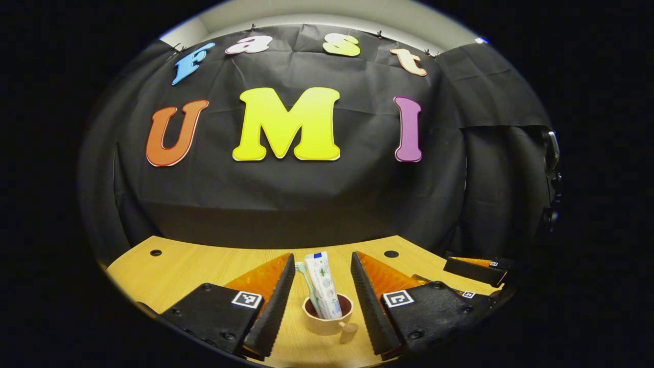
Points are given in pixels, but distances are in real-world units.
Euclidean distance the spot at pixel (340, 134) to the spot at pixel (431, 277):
592mm.
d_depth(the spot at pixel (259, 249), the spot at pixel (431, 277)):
180mm.
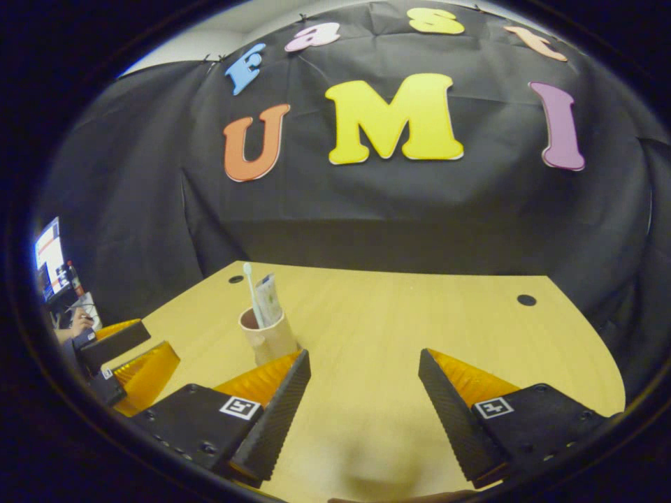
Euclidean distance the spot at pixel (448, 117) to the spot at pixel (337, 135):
296mm.
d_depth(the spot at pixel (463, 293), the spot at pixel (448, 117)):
111mm.
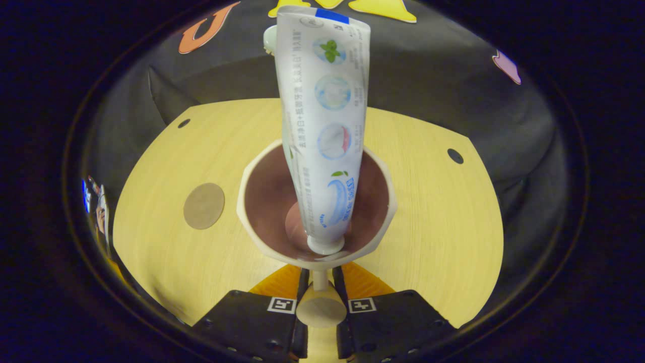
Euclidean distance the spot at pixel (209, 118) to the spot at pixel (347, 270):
464mm.
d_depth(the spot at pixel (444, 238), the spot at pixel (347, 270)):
77mm.
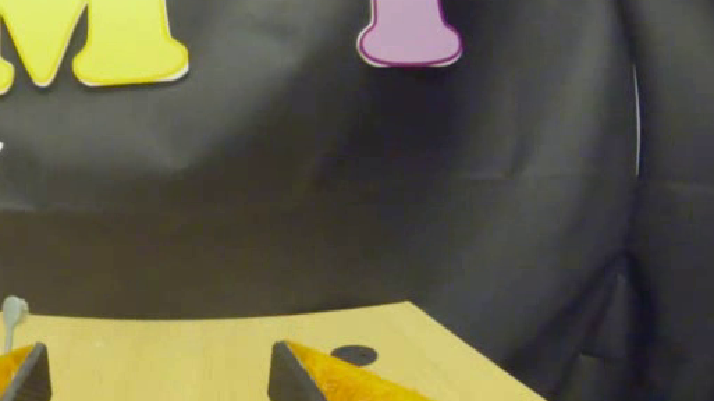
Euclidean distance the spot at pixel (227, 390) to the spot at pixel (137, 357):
123mm.
